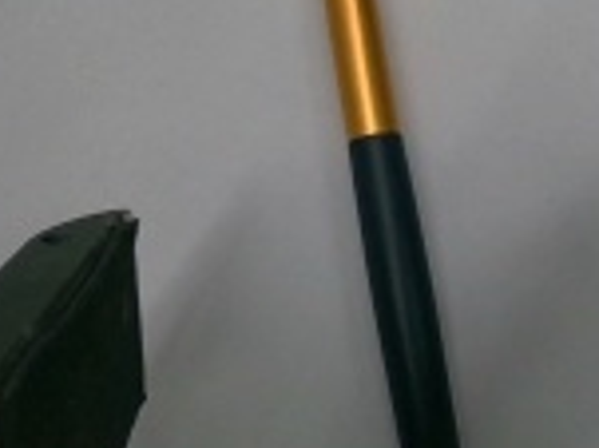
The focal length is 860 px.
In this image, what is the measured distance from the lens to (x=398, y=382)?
114mm

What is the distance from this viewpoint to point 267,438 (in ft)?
0.388

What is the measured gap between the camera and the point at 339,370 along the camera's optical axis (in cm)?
11.8

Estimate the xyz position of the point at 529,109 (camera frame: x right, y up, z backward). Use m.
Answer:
(0.032, 0.016, -0.119)

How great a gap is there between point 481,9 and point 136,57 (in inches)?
1.99

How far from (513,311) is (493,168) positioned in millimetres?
20

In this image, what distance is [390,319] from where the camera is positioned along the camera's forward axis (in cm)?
11.5

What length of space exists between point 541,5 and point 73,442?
0.282 feet

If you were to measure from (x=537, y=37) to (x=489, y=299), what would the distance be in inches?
1.49

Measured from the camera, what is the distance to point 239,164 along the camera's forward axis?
12.4 centimetres

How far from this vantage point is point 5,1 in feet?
0.430

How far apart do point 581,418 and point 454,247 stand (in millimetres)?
28

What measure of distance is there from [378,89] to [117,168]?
39mm

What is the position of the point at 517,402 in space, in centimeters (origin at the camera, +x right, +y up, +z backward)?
(2.9, -2.4, -11.5)

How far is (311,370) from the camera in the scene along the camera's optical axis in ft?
0.390

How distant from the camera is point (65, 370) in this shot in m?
0.077

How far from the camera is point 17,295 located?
0.257 feet

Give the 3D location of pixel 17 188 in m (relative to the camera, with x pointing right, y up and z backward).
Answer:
(-0.041, 0.005, -0.127)
